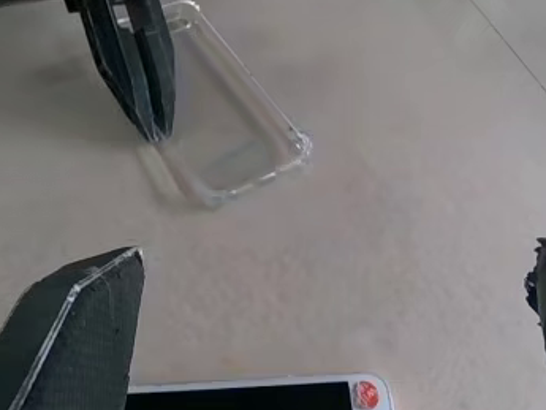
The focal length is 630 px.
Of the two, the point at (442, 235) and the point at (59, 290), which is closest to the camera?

the point at (59, 290)

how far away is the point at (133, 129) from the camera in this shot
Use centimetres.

30.9 cm

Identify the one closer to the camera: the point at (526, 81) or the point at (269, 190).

the point at (269, 190)

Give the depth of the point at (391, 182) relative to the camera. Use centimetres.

31.2 cm

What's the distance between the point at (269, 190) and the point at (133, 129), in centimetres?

7.5 cm

